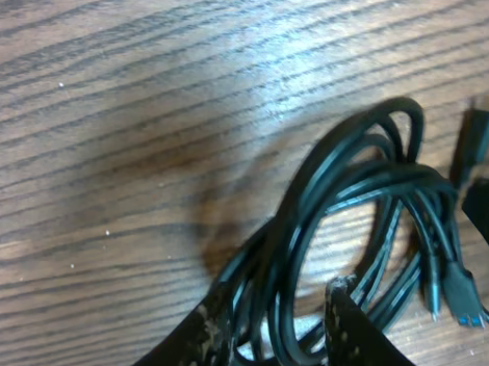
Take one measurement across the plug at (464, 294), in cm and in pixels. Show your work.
Actual span ≈ 1.5 cm
Opposite edges: (446, 301), (477, 291)
Span in the image = √((477 - 446)² + (301 - 291)²) = 33 px
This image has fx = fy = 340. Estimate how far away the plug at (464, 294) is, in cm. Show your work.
Depth = focal length · actual span / span in the image = 340 · 1.5 / 33 = 15.5 cm
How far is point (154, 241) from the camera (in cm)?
14.0
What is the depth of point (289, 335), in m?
0.120
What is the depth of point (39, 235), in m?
0.131
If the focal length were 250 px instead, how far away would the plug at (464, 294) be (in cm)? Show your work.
Depth = focal length · actual span / span in the image = 250 · 1.5 / 33 = 11.4 cm
